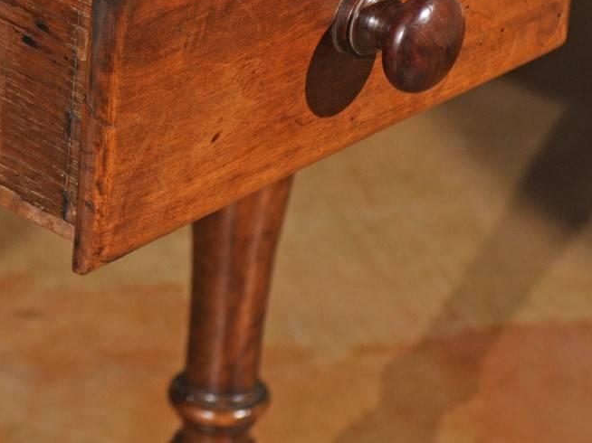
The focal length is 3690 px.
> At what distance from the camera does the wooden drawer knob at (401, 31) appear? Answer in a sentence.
The distance between the camera and the wooden drawer knob at (401, 31) comes out to 5 feet.
